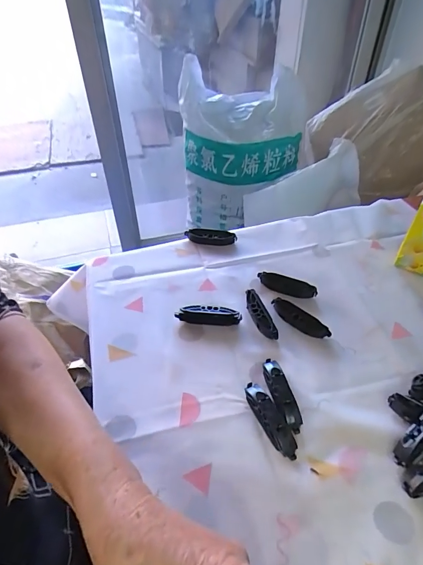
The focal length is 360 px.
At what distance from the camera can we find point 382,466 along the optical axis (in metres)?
0.337

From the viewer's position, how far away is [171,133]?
2.169 meters

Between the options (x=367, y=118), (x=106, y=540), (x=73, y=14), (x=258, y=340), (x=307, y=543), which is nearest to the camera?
(x=106, y=540)

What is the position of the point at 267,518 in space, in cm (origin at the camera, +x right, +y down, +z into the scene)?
(4.7, 20.0, 30.8)

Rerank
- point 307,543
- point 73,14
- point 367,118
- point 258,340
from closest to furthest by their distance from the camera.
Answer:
point 307,543 → point 258,340 → point 73,14 → point 367,118

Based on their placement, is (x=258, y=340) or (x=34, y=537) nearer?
(x=34, y=537)

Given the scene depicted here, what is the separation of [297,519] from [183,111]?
1.021 meters

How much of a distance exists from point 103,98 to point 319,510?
1.067 m

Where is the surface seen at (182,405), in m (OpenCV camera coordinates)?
(-0.030, 0.129, 0.379)

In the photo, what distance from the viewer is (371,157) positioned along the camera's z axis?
0.959 meters

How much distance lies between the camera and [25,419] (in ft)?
0.862

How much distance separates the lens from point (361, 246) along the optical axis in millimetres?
554

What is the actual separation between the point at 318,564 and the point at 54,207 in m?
1.769

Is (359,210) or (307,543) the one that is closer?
(307,543)

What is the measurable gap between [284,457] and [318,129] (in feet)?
3.110

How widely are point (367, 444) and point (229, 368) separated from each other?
0.155 metres

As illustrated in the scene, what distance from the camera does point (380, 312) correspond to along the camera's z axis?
468 millimetres

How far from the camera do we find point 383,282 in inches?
19.93

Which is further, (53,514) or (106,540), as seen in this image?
(53,514)

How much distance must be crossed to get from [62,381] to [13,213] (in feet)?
5.475

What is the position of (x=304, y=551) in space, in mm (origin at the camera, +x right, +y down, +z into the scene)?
(75, 217, 293)

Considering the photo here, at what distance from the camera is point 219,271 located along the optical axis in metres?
0.528

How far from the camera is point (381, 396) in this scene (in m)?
0.389
